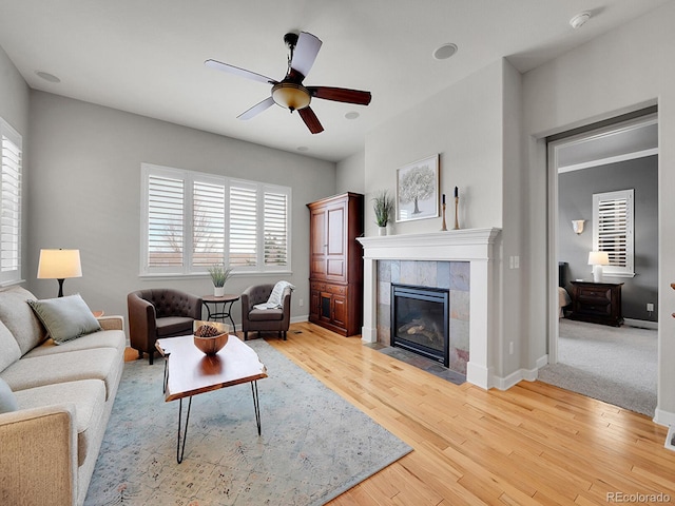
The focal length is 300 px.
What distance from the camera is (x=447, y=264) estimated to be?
333 centimetres

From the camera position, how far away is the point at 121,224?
13.2 ft

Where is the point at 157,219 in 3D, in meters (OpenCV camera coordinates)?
(-2.60, -0.48, 4.30)

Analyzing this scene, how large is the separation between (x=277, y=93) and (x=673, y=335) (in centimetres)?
353

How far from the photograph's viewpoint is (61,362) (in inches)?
81.8

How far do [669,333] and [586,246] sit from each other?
4.51 metres

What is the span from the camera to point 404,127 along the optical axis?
3930mm

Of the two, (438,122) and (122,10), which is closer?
(122,10)

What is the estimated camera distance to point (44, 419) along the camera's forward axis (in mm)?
1181

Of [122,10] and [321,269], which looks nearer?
[122,10]

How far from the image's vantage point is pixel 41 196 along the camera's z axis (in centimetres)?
358

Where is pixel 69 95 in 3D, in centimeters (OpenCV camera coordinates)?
(-331, -194, 367)

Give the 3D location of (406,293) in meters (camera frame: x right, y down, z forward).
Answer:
(0.90, 0.53, 3.88)

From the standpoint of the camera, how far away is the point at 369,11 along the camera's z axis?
2.34 m

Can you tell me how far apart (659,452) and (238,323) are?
478cm

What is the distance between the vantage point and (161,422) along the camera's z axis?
224 cm

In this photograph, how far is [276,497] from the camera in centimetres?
155

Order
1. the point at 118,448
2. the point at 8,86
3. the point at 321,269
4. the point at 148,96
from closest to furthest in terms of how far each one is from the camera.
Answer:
the point at 118,448
the point at 8,86
the point at 148,96
the point at 321,269

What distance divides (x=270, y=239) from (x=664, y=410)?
16.4 feet

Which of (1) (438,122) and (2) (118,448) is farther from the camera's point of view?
(1) (438,122)

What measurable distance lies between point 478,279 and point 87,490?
10.4 ft

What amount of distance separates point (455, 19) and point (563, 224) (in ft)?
18.2

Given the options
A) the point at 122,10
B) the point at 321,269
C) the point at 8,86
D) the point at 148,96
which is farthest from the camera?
the point at 321,269
